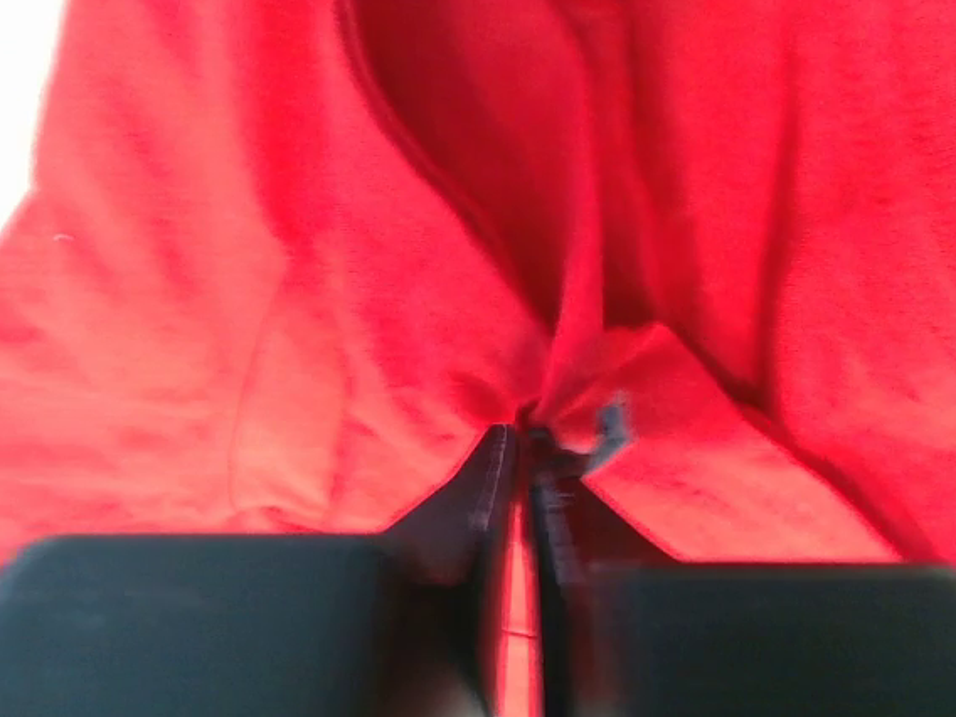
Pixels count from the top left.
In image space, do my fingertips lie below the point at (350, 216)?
Yes.
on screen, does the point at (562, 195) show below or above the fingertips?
Above.
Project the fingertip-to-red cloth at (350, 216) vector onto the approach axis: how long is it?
~3.0 centimeters.
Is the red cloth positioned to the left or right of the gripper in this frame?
Left.
